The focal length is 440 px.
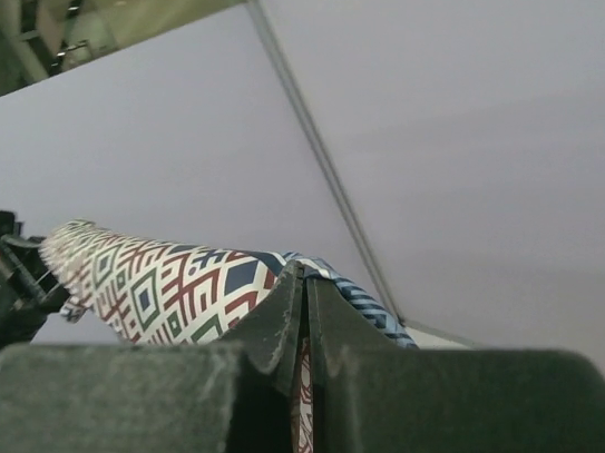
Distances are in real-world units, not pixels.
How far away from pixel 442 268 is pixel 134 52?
811 millimetres

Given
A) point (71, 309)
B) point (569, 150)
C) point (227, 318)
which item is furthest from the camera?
point (569, 150)

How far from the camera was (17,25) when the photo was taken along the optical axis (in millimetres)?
3047

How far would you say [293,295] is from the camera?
0.352ft

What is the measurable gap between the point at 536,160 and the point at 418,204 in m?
0.30

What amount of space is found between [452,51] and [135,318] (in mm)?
664

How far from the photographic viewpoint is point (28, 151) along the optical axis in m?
0.77

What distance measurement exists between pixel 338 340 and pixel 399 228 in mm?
1000

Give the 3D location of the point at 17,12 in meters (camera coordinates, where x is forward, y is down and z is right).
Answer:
(2.937, -1.465, -1.953)

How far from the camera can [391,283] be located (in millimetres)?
1208

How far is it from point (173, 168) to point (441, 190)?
55.6 cm

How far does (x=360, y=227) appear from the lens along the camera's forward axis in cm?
117.0

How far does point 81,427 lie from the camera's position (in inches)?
1.22

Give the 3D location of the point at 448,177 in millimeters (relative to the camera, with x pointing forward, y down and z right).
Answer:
(845, -97, 287)

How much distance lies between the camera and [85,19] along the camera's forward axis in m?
2.89

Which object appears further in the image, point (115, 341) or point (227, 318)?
point (115, 341)

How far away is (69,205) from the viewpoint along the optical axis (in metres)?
0.81

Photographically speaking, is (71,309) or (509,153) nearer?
(71,309)

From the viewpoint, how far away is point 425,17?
695 millimetres

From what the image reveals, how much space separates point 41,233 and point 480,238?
83.4 centimetres

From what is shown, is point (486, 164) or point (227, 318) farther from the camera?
point (486, 164)

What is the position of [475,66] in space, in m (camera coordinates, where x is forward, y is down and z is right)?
(0.676, -0.256, 0.275)

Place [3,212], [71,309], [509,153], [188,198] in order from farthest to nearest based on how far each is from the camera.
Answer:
[188,198]
[509,153]
[3,212]
[71,309]
